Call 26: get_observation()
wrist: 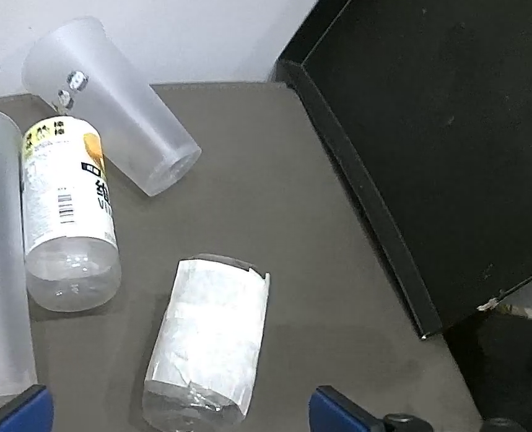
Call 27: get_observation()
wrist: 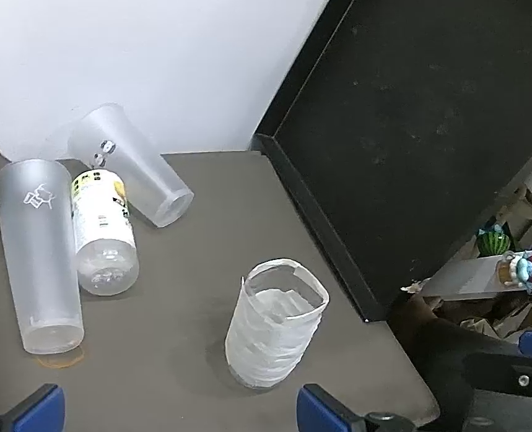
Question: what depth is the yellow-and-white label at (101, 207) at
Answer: approximately 443 millimetres

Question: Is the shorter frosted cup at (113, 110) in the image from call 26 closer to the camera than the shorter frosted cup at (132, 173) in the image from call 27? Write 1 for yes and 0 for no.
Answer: 1

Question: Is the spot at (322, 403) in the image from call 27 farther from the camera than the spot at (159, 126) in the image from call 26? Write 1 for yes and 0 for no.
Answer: 0

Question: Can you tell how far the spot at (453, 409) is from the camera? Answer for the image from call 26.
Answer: approximately 349 millimetres

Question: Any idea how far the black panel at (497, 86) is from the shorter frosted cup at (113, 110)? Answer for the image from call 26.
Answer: approximately 316 millimetres

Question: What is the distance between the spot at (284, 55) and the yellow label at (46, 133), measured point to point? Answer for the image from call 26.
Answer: approximately 312 millimetres

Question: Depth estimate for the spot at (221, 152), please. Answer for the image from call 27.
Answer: approximately 682 millimetres

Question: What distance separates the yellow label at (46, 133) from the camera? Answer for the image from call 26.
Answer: approximately 304 millimetres

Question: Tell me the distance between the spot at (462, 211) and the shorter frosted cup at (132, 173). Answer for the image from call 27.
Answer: approximately 357 millimetres

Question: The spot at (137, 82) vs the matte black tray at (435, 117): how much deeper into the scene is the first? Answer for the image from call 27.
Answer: approximately 87 millimetres

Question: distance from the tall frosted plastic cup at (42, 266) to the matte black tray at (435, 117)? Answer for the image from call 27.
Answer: approximately 429 millimetres

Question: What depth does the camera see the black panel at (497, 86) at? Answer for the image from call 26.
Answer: approximately 350 millimetres

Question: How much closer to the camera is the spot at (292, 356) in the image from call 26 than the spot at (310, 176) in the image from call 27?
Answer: 316 millimetres

